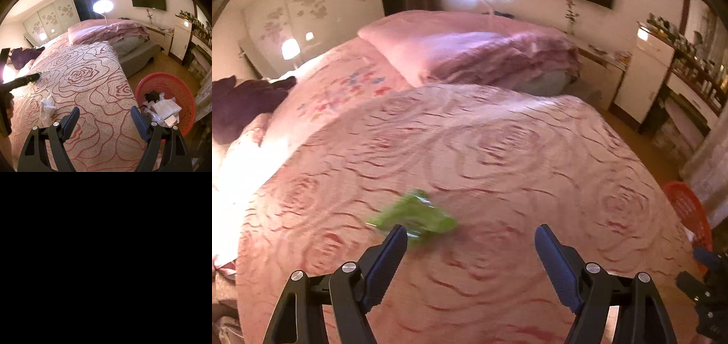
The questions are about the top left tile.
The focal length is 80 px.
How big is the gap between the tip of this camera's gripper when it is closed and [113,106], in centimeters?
1.5

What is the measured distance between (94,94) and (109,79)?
0.043 meters

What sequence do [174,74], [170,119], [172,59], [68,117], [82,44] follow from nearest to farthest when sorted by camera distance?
[68,117] < [170,119] < [82,44] < [174,74] < [172,59]

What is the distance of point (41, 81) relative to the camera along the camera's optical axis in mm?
221

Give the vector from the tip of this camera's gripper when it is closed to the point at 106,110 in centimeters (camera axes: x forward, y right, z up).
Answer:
(0.3, 0.1, -0.2)

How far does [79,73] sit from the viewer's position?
0.664 ft

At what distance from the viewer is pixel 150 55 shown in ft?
2.738

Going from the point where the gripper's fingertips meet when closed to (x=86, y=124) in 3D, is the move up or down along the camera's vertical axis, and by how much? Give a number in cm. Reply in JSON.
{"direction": "down", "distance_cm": 2.5}

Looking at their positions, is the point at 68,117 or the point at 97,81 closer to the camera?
the point at 68,117

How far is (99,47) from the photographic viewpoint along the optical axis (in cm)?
27.4

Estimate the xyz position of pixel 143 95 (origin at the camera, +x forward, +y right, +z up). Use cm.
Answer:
(25.2, 12.9, -2.8)

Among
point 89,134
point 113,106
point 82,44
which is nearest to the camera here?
point 89,134

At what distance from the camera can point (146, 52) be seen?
775 millimetres

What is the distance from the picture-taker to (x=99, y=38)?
0.593m

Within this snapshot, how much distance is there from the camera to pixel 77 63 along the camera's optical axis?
0.232m

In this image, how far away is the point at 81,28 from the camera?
73.9 centimetres

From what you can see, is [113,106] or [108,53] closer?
[113,106]

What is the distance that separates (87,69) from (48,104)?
129 mm

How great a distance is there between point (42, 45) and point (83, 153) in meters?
2.288

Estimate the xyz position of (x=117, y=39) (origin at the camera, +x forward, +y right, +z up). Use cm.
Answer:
(64.4, 10.8, 43.2)

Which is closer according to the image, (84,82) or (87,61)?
(84,82)

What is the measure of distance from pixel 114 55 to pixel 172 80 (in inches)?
8.44

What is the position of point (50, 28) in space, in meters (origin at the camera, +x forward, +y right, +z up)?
(2.073, -2.216, 2.377)

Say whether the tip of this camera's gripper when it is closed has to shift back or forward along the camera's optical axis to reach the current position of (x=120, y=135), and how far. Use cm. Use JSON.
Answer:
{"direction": "back", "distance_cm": 2.6}

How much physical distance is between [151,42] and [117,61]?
0.932 m

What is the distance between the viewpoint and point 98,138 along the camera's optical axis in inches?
4.18

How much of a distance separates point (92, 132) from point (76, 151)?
46 millimetres
